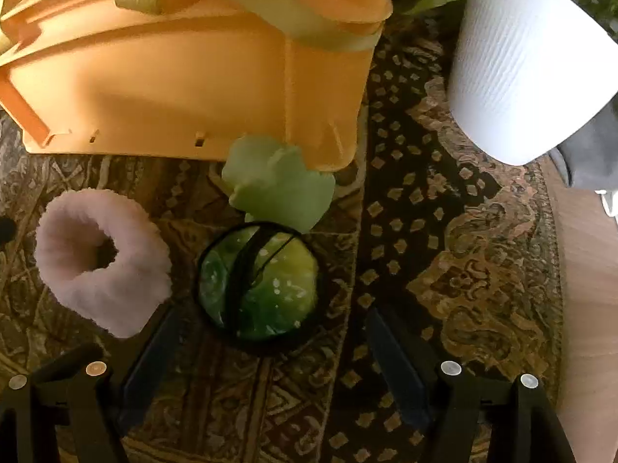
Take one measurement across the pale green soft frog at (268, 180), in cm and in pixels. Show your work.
Actual span ≈ 6.2 cm
Edge pixels: (224, 165), (330, 202)
Apparent span = √((330 - 224)² + (202 - 165)²) = 112 px
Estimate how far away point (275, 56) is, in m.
0.122
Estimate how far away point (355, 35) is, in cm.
9.7
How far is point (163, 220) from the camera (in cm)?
18.6
